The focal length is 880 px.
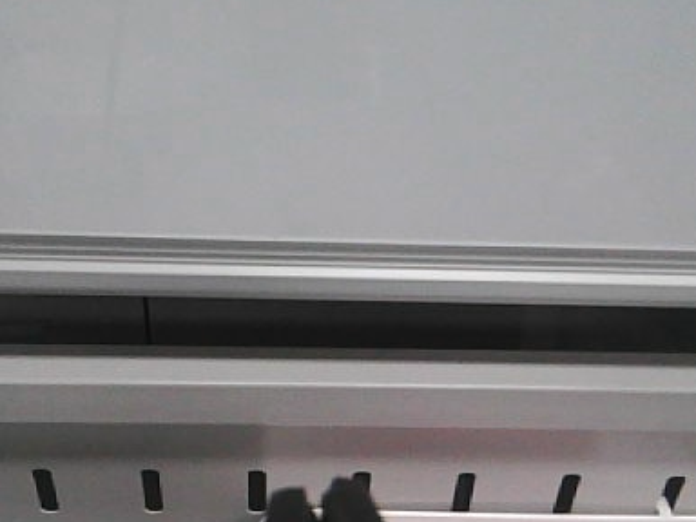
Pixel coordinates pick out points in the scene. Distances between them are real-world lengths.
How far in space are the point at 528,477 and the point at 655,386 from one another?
0.067 metres

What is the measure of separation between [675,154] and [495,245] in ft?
0.181

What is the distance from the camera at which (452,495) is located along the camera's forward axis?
34.7 centimetres

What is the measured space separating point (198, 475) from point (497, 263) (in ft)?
0.478

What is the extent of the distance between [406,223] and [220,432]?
0.113m

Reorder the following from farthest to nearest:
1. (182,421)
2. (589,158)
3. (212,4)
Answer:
(182,421) → (589,158) → (212,4)

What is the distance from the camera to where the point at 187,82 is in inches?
9.38

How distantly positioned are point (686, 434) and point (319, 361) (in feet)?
0.460

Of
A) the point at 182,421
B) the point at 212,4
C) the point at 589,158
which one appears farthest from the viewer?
the point at 182,421

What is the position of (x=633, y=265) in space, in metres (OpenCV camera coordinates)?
(0.086, 0.002, 0.272)

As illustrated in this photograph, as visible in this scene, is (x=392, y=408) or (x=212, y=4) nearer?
(x=212, y=4)

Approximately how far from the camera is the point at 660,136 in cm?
25.1

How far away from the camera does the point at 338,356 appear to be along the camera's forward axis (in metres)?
0.300

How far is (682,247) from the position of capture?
0.890ft

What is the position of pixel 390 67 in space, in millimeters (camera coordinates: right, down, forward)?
(11, -51, 238)

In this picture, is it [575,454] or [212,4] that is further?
[575,454]

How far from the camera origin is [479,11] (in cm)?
23.0

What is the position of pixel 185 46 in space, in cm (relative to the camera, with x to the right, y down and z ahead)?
(-4.2, -5.5, 23.3)

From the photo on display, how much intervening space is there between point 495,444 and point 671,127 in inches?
5.42

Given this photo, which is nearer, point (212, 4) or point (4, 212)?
point (212, 4)

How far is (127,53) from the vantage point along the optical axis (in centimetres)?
23.3

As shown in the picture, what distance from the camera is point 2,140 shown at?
0.806ft

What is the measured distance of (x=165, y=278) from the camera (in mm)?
268
